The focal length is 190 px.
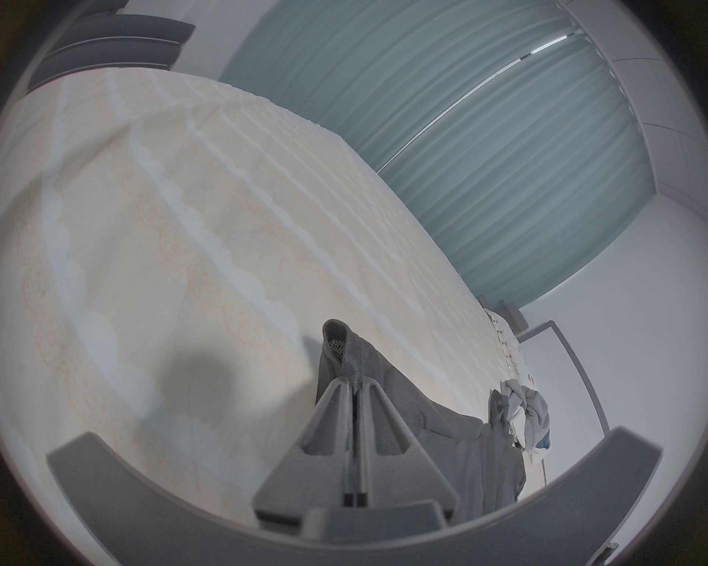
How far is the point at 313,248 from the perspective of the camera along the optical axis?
17.2 centimetres

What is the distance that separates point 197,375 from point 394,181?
4.435ft

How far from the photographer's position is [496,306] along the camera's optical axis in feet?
4.837

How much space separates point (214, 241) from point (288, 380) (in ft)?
0.311

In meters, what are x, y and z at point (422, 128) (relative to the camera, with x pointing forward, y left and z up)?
(0.951, -0.437, 0.971)

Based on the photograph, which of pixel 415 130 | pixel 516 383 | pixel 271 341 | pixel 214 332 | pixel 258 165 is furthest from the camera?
pixel 415 130

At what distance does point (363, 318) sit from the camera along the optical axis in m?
0.170

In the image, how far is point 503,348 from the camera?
3.077 feet

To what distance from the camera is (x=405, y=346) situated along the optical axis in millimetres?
195

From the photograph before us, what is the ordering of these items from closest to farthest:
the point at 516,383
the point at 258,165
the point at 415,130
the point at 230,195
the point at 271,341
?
the point at 271,341
the point at 230,195
the point at 258,165
the point at 516,383
the point at 415,130

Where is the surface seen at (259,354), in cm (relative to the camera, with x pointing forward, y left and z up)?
(9.0, 4.8, -3.7)

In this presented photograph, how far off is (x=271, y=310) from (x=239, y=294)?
0.022m

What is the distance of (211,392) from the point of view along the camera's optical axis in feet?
0.206

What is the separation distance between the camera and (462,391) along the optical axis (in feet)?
0.779

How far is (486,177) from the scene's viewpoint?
0.981m

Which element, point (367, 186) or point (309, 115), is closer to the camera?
point (367, 186)

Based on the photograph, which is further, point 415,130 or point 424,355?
point 415,130

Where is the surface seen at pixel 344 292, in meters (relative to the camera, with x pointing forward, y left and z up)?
(0.171, 0.007, -0.009)

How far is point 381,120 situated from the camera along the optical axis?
0.982 meters

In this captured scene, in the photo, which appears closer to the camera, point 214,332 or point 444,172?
point 214,332

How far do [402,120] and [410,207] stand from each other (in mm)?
583

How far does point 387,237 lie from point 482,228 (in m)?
1.208

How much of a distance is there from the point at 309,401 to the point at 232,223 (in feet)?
0.417
